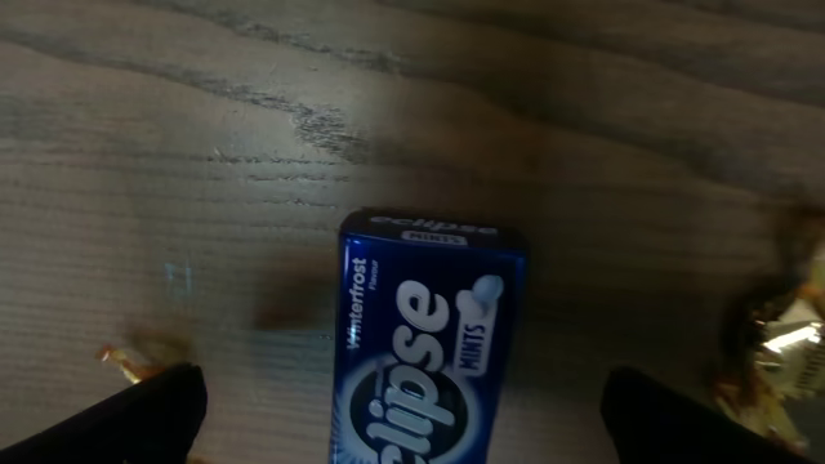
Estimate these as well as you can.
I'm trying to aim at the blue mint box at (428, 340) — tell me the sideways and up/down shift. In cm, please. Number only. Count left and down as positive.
(-0.4, -1.3)

